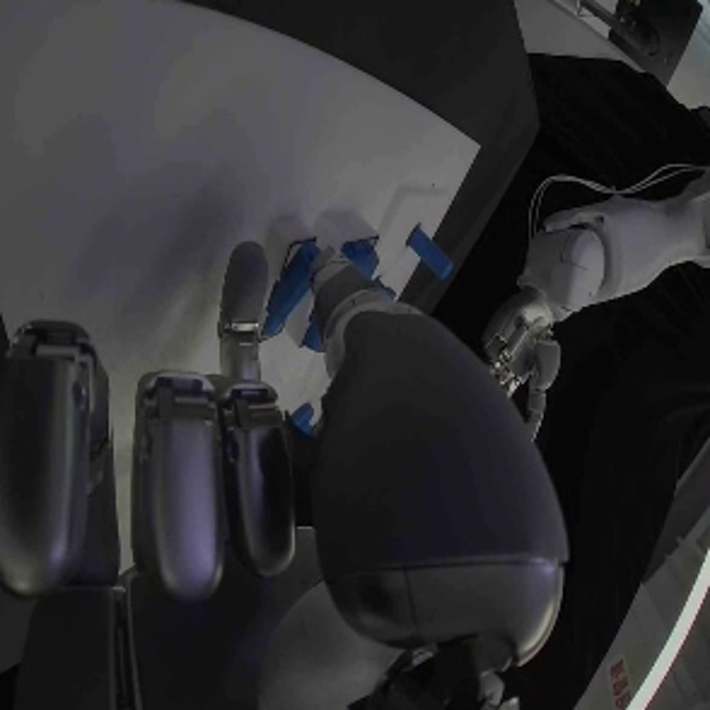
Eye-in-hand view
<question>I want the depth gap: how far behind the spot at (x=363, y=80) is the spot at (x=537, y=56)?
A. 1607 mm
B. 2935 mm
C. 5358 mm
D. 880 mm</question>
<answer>D.</answer>
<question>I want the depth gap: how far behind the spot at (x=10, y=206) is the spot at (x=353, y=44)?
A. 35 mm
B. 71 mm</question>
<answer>B.</answer>
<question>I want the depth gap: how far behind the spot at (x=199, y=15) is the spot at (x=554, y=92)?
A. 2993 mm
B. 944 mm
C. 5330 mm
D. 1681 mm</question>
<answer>B.</answer>
